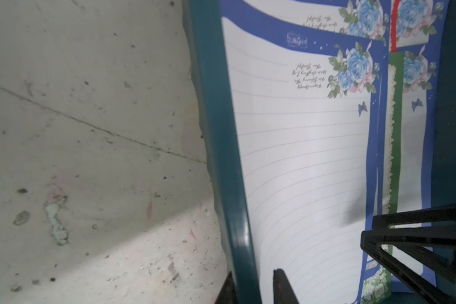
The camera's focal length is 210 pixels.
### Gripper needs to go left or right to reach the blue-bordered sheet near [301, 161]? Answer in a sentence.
Aligning the TCP with the blue-bordered sheet near [301, 161] requires a shift to the right.

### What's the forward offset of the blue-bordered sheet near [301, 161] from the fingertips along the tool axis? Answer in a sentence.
The blue-bordered sheet near [301, 161] lies ahead of the gripper tips, along the gripper axis, by 69 mm.

